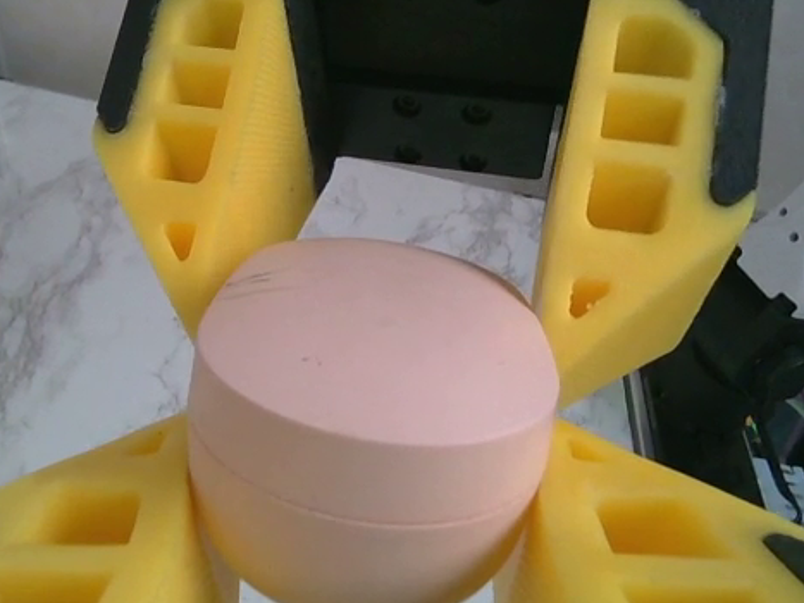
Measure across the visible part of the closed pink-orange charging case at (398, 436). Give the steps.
Real size ≈ 3.7 cm
Endpoints: (189, 407), (546, 458)
Size in pixels = sqrt((546 - 189)^2 + (458 - 407)^2) = 361 px
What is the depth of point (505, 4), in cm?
13.0
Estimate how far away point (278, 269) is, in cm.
8.6
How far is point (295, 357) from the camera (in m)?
0.069
